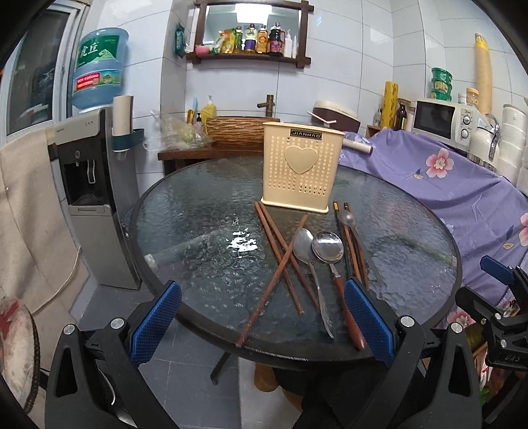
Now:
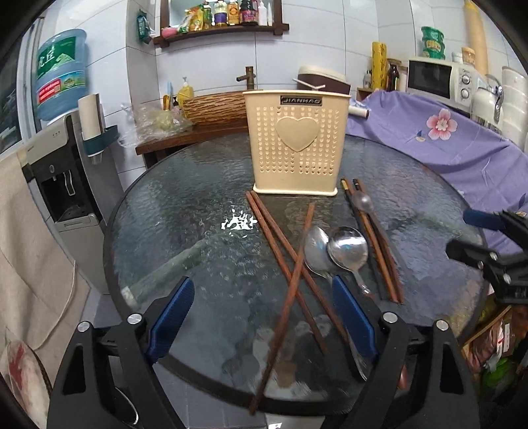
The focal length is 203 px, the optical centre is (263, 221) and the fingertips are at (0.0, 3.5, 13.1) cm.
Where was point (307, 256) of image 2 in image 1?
[295, 248]
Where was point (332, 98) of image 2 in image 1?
[330, 134]
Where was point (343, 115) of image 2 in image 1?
[338, 149]
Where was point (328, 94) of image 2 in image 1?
[327, 131]
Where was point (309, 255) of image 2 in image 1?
[297, 248]
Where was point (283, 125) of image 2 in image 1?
[290, 152]
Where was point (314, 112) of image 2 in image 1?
[315, 144]
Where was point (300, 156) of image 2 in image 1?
[301, 178]
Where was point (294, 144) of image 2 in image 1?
[297, 167]
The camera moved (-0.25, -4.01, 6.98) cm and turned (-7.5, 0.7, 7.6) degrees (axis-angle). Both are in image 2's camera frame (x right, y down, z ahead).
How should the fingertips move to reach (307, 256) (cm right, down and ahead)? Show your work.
Match in image 1: (295, 248)
Lens distortion: small
With the camera's turn undone = (295, 248) rotated by (7.5, -0.7, -7.6) degrees = (294, 217)
Parallax in y = 217 - 256 = -39 px
Pixels from centre = 217 - 221 = -4 px
Depth = (focal length * move down - pixels from centre * move ahead) / parallax = (203 * (-4.01) - (-4) * 6.98) / (-39) = (-814.03 - (-27.92)) / (-39) = -786.11 / (-39) = 20.2 cm
Right of the camera ≈ 4.5 cm
Down from the camera ≈ 3.6 cm
Offset = (right, down, depth) - fingertips = (4.5, 3.6, 20.2) - (0.0, 3.5, 13.1) = (4.5, 0.1, 7.1) cm
Between the fingers? no
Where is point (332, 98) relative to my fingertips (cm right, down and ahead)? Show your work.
Match in image 1: (330, 134)
Lens distortion: too large to triangulate
Depth by eye ≈ 21.1 cm
Right of the camera ≈ 8.7 cm
Down from the camera ≈ -15.6 cm
Offset = (right, down, depth) - fingertips = (8.7, -15.6, 21.1) - (0.0, 3.5, 13.1) = (8.7, -19.1, 8.0) cm
Between the fingers? no
